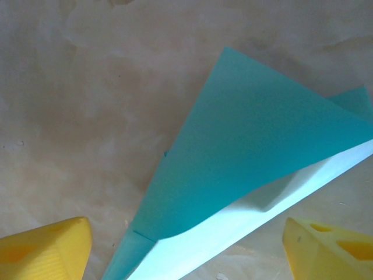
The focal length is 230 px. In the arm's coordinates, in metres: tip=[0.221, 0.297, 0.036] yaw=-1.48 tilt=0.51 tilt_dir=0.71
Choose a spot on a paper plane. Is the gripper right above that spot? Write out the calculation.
Paper plane: pixel (244, 146)
Going straight down, the gripper lands at: (204, 207)
Error right in the image ≈ 0.022 m
Error up in the image ≈ 0.034 m
Image right, in the arm's axes = (cos(yaw), sin(yaw)) = (cos(-1.48), sin(-1.48)) = (0.091, -0.996)
Image up, in the arm's axes = (-sin(yaw), cos(yaw)) = (0.996, 0.091)
Move = error right × image right + error up × image up = 0.022 × (0.091, -0.996) + 0.034 × (0.996, 0.091) = (0.036, -0.019) m
Target = tip + move = (0.221, 0.297) + (0.036, -0.019) = (0.257, 0.278) m
Distance to move = √(0.036² + (-0.019)²) = 0.041 m
Lined up (within 0.02 m)? 0.041 ≥ 0.02, so no
